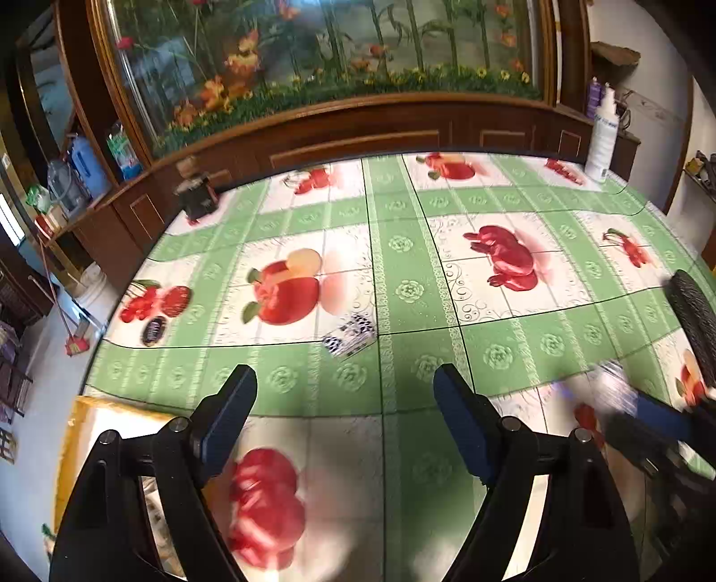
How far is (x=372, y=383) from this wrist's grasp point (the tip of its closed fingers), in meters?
0.052

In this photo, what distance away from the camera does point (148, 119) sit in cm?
79.4

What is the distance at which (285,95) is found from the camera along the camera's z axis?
83.5cm

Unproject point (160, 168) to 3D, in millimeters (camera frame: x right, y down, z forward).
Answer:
(-792, -540, 909)

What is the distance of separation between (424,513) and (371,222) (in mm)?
261

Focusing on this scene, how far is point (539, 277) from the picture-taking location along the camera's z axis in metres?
0.200

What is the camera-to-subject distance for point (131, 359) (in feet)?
0.712

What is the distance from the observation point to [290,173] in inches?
15.41

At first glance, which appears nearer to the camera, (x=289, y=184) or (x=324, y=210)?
(x=324, y=210)

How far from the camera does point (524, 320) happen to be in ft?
0.584

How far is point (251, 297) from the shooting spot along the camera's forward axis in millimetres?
243

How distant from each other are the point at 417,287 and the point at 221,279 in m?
0.193

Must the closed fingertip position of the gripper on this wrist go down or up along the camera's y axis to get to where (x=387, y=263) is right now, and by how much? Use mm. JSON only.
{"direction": "up", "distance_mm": 61}

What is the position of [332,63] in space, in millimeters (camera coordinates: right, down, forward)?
(-44, -853, 758)

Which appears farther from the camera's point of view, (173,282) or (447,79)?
(447,79)

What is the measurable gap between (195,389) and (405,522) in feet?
0.585

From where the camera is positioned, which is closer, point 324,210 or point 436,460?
point 436,460

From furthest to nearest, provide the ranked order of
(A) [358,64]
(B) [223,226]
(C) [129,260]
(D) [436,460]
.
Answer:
1. (C) [129,260]
2. (A) [358,64]
3. (B) [223,226]
4. (D) [436,460]

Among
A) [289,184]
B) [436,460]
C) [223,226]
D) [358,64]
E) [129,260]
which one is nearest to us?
[436,460]

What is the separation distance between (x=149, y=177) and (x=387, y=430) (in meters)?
1.322

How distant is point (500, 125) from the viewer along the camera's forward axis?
84.4cm

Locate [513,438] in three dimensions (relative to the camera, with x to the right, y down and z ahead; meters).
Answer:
(0.051, 0.043, 0.063)

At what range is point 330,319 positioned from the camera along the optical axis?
0.696 feet

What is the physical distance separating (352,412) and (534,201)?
315 mm

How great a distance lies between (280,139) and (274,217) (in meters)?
0.774

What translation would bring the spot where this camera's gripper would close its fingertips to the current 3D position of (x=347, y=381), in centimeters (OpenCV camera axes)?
(0.2, 2.3, 4.6)

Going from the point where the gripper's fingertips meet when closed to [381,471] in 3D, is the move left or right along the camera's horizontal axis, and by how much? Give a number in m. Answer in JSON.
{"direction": "right", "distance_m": 0.022}
